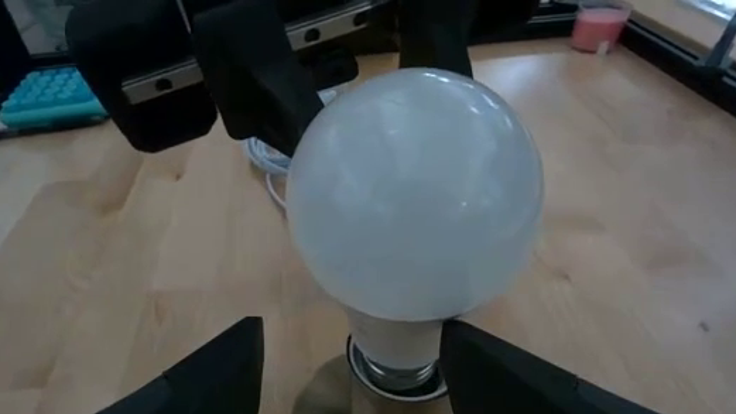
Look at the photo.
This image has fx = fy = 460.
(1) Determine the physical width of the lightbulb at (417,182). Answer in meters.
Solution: 0.056 m
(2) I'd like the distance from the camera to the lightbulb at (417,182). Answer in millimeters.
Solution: 92 mm
